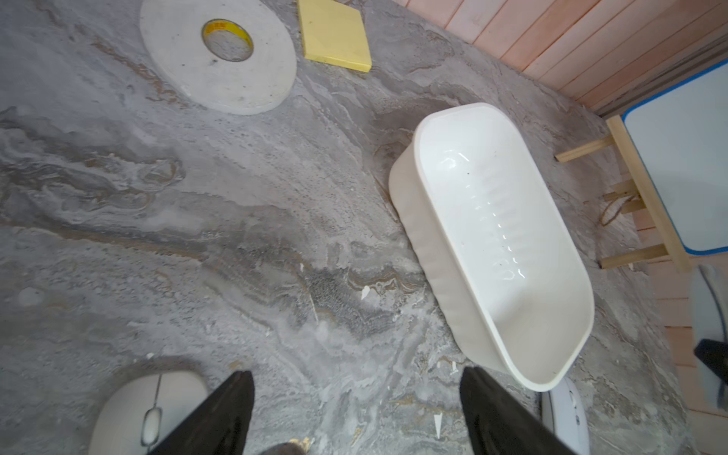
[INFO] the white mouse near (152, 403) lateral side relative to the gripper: left
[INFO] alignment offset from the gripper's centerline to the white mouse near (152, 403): left 4.5 inches, down 2.2 inches
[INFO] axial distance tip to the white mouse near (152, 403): 1.0 inches
